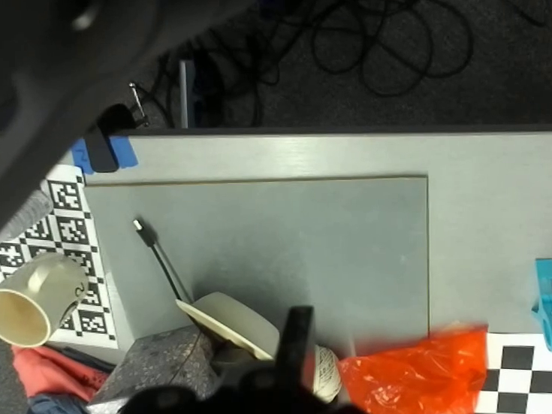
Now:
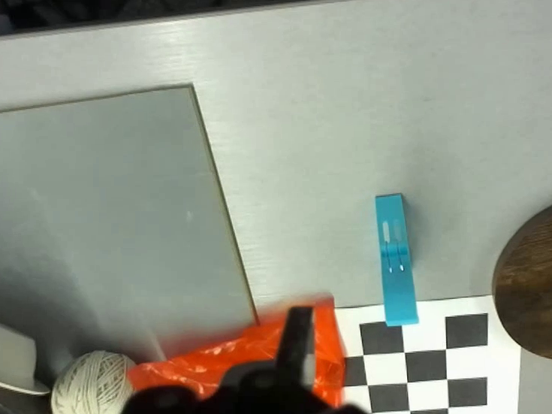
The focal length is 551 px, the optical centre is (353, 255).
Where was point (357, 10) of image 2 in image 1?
[549, 141]
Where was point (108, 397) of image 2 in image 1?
[325, 378]
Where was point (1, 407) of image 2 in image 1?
hidden
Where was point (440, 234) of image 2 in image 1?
out of view
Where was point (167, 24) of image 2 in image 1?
[420, 137]
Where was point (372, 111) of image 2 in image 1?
[547, 204]
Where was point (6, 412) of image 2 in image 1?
hidden
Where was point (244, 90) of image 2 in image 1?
[462, 182]
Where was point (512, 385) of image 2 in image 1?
out of view
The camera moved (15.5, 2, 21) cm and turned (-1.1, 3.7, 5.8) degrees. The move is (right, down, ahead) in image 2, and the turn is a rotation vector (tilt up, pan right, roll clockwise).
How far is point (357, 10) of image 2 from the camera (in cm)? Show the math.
Match in image 1: (549, 141)
Lens distortion: small
Corrected for the turn = (549, 141) rotated by (1.1, -3.7, -5.8) degrees = (498, 115)
Shift in x = 498 - 357 = 141 px
Pixels from centre = 498 - 353 = 145 px
Depth = (focal length * move right - pixels from centre * move ahead) / shift = (551 * 15.5 - 145 * 21) / 141 = (8540.5 - 3045) / 141 = 5495.5 / 141 = 39.0 cm
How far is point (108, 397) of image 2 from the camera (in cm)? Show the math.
Match in image 1: (325, 378)
Lens distortion: small
Corrected for the turn = (325, 378) rotated by (1.1, -3.7, -5.8) degrees = (301, 371)
Shift in x = 301 - 108 = 193 px
Pixels from centre = 301 - 353 = -52 px
Depth = (focal length * move right - pixels from centre * move ahead) / shift = (551 * 15.5 - (-52) * 21) / 193 = (8540.5 - (-1092)) / 193 = 9632.5 / 193 = 49.9 cm
